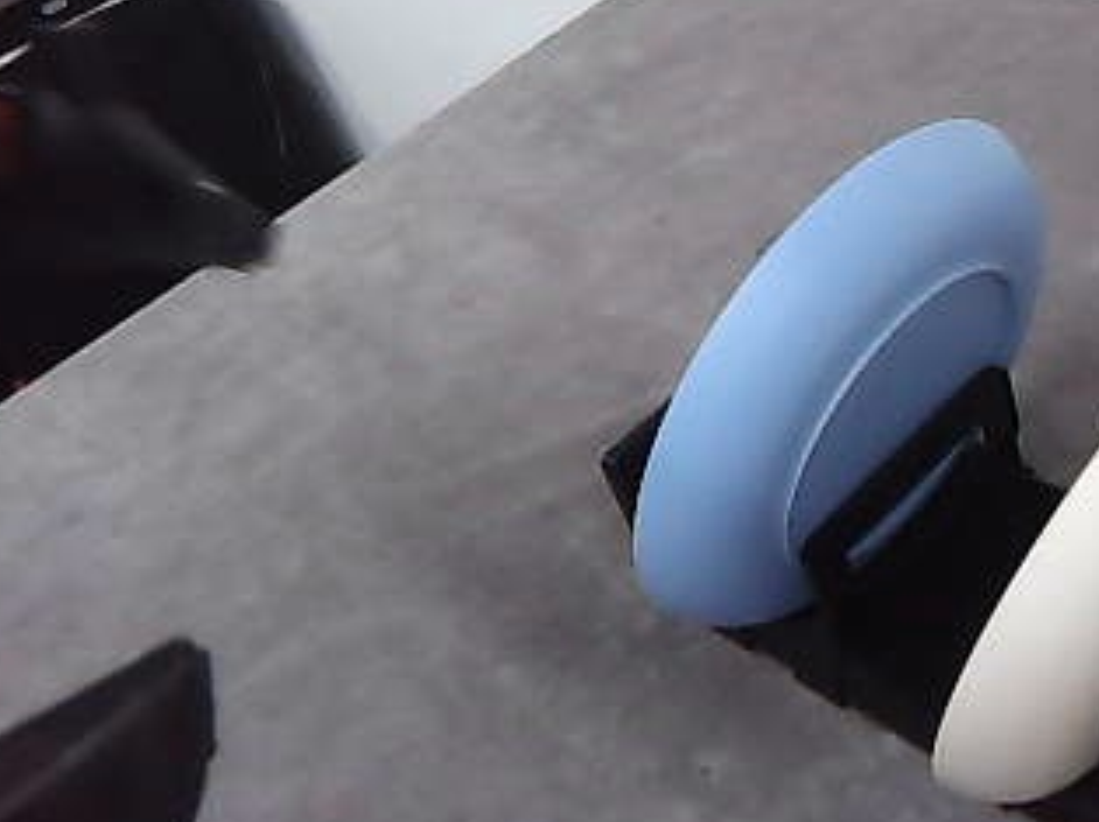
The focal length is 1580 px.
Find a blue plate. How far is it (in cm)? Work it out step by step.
Location: (894, 288)
Edges: (649, 590), (1016, 154)
Apparent size = sqrt((1016 - 649)^2 + (590 - 154)^2) = 570 px
Actual size: about 18.7 cm
Depth = focal length * actual size / apparent size = 1580 * 18.7 / 570 = 51.8 cm
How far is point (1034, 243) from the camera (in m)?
0.543
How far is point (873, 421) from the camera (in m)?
0.514
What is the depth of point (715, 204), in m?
0.861
